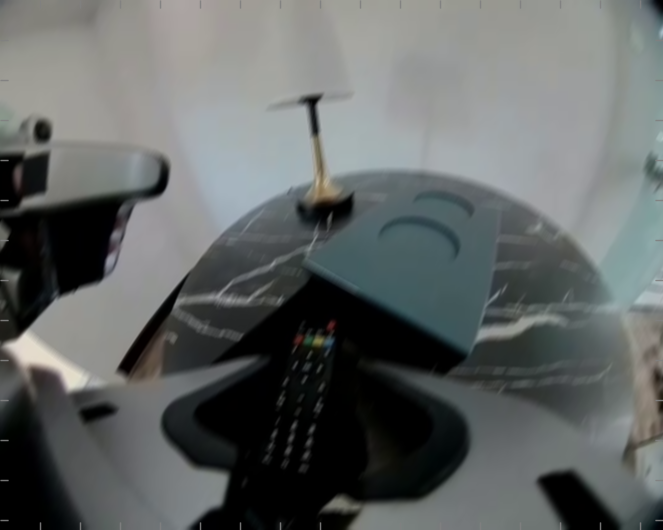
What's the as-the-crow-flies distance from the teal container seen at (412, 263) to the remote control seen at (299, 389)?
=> 13.8 cm
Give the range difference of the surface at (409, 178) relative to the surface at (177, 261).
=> -58.0 cm
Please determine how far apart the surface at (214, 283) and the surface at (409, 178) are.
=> 55.1 cm
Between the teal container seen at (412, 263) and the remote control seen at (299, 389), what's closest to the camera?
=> The remote control
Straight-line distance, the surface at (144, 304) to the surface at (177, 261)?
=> 36.6 cm
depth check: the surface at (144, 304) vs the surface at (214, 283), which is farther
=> The surface at (144, 304)
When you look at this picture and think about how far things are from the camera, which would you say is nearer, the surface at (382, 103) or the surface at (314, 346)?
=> The surface at (314, 346)
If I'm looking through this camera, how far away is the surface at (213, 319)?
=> 21.1 cm
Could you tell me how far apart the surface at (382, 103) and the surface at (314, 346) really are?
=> 62.2 cm
